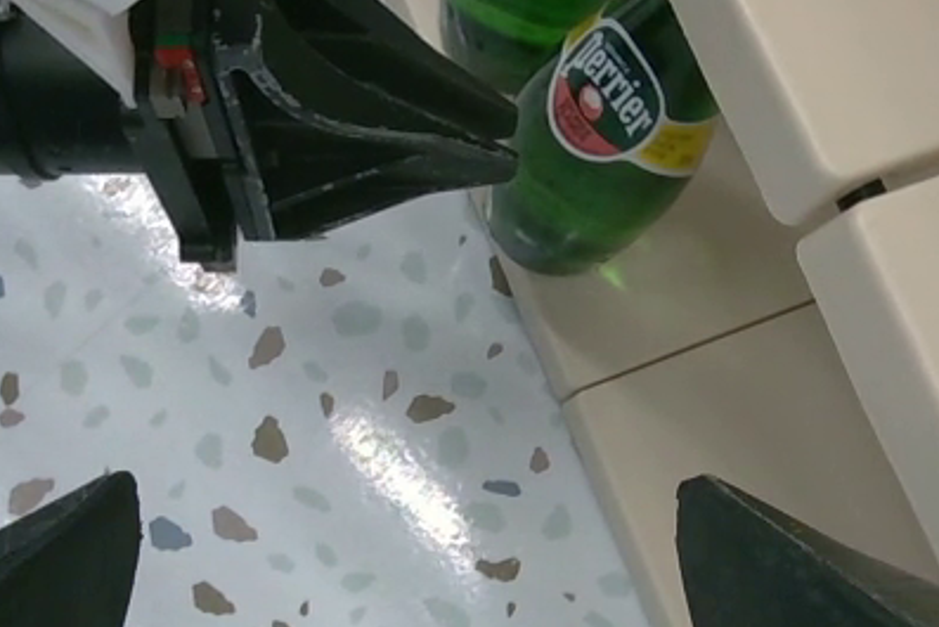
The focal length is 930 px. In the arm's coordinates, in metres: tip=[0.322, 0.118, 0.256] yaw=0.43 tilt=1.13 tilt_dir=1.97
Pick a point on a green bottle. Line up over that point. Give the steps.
Green bottle: pixel (618, 117)
Going straight down, the gripper lands at: (364, 576)
Gap right in the picture: about 0.069 m
Gap up in the picture: about 0.126 m
Picture right, in the arm's axes = (cos(yaw), sin(yaw)) = (cos(0.43), sin(0.43)) = (0.909, 0.417)
Picture up, in the arm's axes = (-sin(yaw), cos(yaw)) = (-0.417, 0.909)
Move = gap right * picture right + gap up * picture up = 0.069 * (0.909, 0.417) + 0.126 * (-0.417, 0.909) = (0.010, 0.143) m
New position = tip + move = (0.322, 0.118) + (0.010, 0.143) = (0.332, 0.261) m
Distance to move = sqrt(0.010^2 + 0.143^2) = 0.143 m
Lined up to begin with (within 0.02 m)? 0.143 >= 0.02, so no
